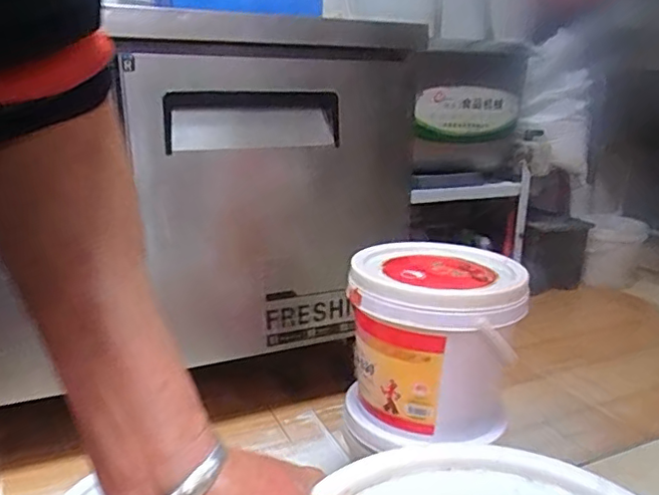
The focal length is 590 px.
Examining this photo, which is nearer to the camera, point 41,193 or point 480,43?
point 41,193

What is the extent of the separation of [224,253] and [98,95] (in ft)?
3.429

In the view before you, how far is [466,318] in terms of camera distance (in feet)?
2.405

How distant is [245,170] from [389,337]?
741 mm

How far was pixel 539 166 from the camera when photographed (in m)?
1.808

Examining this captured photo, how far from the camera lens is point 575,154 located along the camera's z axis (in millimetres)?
1883

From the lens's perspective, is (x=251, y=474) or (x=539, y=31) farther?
(x=539, y=31)

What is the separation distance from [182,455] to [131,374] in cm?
4.7

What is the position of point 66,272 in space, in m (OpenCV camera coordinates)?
(-0.133, 0.013, 0.302)

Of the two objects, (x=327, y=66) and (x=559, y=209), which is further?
(x=559, y=209)

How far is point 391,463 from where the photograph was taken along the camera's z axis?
0.383 m

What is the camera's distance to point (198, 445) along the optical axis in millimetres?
286

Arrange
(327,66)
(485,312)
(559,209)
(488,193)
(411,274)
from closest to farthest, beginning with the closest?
(485,312) → (411,274) → (327,66) → (488,193) → (559,209)

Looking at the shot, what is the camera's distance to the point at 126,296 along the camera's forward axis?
304 mm

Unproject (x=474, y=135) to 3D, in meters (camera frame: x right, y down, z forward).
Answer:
(0.422, -0.326, 1.705)

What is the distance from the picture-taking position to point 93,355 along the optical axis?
0.960 feet

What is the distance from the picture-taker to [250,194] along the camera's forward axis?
137.7 cm

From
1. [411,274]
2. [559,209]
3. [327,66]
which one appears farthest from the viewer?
[559,209]

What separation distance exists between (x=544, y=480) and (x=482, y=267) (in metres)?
0.499

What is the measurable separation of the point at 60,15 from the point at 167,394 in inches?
7.27

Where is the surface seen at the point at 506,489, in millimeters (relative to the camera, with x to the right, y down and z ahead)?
(114, 156, 374)

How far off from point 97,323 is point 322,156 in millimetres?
1084

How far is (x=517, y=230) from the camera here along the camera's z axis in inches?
76.18
